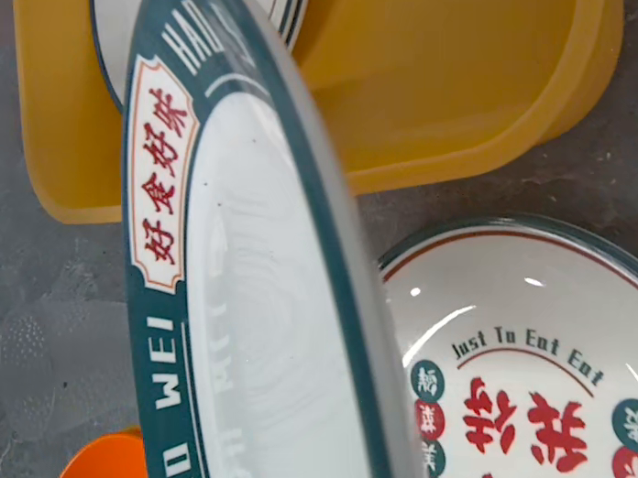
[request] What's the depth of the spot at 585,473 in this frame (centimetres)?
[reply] 23.7 cm
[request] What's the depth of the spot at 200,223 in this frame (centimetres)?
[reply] 19.9 cm
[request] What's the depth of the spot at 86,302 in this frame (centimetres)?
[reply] 50.6 cm
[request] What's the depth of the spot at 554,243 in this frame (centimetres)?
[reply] 22.5 cm
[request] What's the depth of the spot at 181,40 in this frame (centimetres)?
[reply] 15.5 cm
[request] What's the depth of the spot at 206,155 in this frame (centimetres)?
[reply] 17.9 cm
